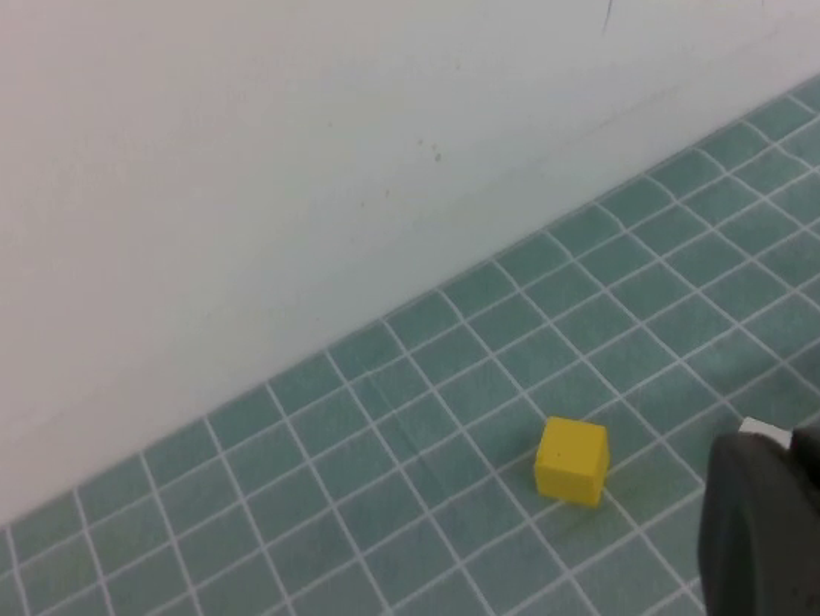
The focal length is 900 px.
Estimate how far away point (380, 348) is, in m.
0.664
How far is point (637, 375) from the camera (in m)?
0.602
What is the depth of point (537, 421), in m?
0.592
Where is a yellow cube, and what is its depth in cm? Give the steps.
Location: (571, 463)
Endpoints: (564, 500), (580, 423)
Span in pixels = √((580 − 564)² + (500 − 423)²) = 79 px
Physical span ≈ 4.7 cm
Depth = focal length × physical span ÷ span in pixels = 900 × 4.7 ÷ 79 = 53.5 cm
